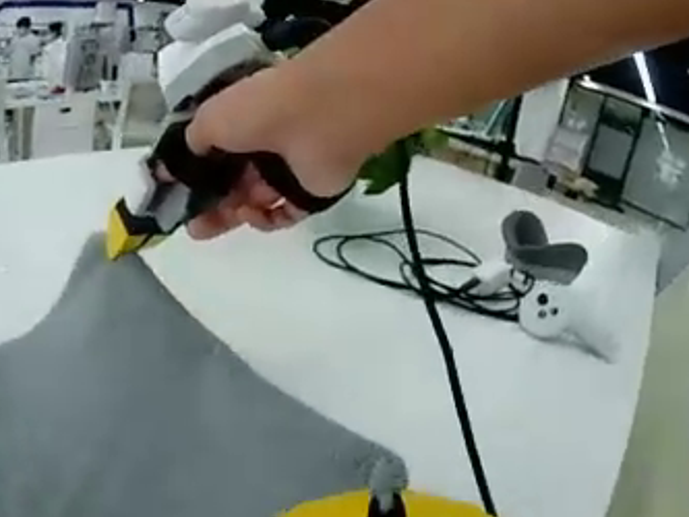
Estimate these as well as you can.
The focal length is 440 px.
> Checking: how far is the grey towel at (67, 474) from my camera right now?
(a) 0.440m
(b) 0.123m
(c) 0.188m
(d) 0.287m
(c)
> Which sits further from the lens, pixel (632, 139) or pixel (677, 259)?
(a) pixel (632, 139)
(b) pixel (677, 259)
(a)
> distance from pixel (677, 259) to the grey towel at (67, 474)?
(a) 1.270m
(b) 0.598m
(a)
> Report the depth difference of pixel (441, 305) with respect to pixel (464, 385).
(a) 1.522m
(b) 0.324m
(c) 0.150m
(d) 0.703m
(c)
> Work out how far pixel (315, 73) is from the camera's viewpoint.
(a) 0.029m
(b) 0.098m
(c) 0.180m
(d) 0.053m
(c)
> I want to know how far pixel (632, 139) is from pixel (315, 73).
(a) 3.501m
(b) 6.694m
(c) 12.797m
(b)
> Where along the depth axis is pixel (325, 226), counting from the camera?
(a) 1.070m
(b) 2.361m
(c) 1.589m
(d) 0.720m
(d)
